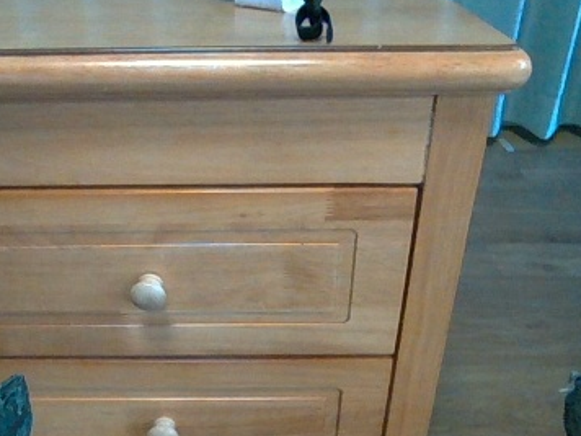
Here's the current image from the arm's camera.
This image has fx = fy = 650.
In this image, is the round knob located at [149, 293] over 10 inches away from the camera? (yes/no) Yes
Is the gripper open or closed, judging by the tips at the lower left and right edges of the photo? It is open
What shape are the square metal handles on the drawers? They're round knobs, not square handles
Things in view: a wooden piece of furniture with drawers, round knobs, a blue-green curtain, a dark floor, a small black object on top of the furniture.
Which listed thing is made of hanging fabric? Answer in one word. Curtain
What is the depth value of the point at [377, 407]? Round it. Depth: 21 inches.
